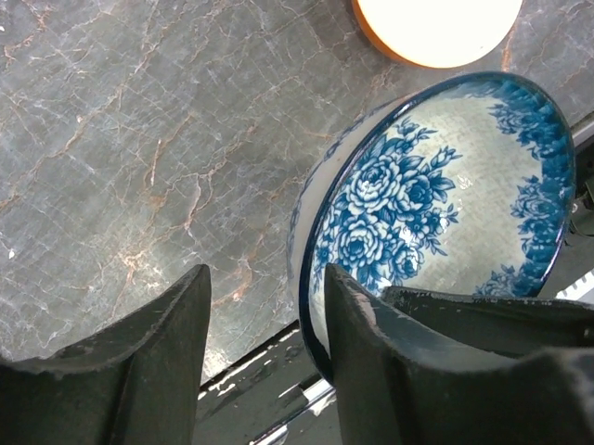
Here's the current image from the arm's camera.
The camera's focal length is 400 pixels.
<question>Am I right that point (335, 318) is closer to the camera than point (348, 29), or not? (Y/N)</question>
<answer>Y</answer>
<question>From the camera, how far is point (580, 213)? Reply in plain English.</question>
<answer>That's 354 millimeters.</answer>
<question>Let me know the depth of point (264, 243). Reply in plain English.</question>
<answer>Approximately 304 millimeters.</answer>
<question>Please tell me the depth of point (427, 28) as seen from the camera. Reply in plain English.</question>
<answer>Point (427, 28) sits about 263 millimeters away.</answer>
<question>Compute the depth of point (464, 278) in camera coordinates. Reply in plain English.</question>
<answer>Looks like 182 millimeters.</answer>
